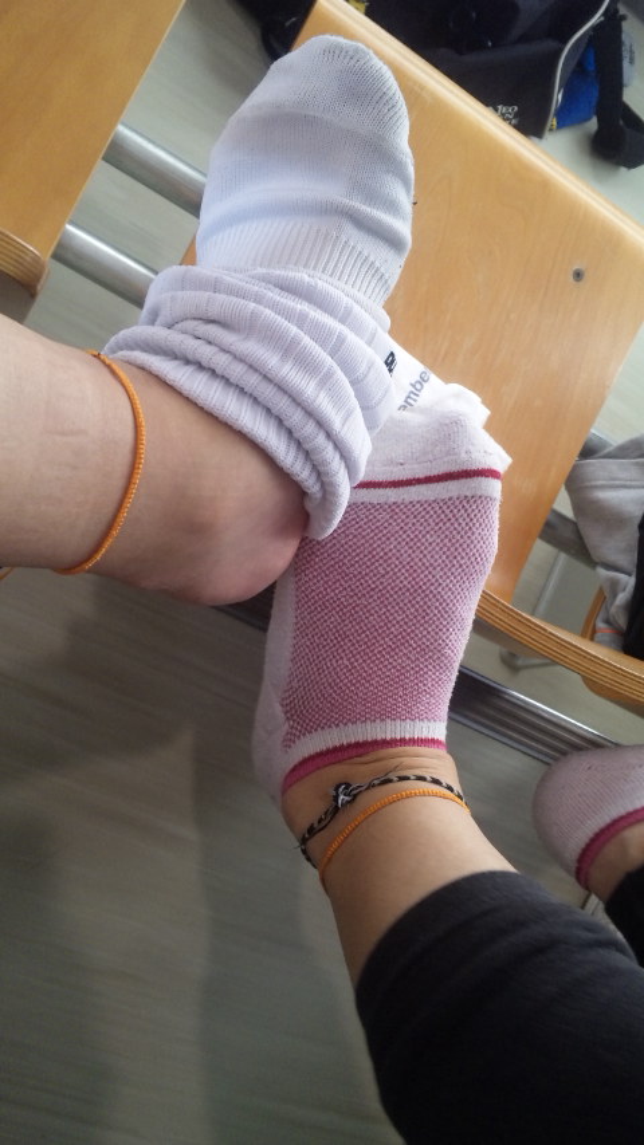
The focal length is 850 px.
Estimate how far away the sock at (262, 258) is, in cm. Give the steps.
Edge pixels: (340, 39), (312, 537)
True size ≈ 21.7 cm
Size in pixels = √((340 − 312)² + (537 − 39)²) = 499 px
Distance = focal length × true size ÷ size in pixels = 850 × 21.7 ÷ 499 = 37.0 cm
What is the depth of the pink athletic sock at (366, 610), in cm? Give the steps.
Edge pixels: (421, 370), (314, 771)
True size ≈ 19.3 cm
Size in pixels = √((421 − 314)² + (771 − 370)²) = 415 px
Distance = focal length × true size ÷ size in pixels = 850 × 19.3 ÷ 415 = 39.5 cm
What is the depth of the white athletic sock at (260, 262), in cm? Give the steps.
Edge pixels: (331, 37), (318, 538)
True size ≈ 21.9 cm
Size in pixels = √((331 − 318)² + (538 − 37)²) = 501 px
Distance = focal length × true size ÷ size in pixels = 850 × 21.9 ÷ 501 = 37.2 cm
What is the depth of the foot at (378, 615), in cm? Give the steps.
Edge pixels: (434, 378), (333, 764)
True size ≈ 18.5 cm
Size in pixels = √((434 − 333)² + (764 − 378)²) = 399 px
Distance = focal length × true size ÷ size in pixels = 850 × 18.5 ÷ 399 = 39.4 cm
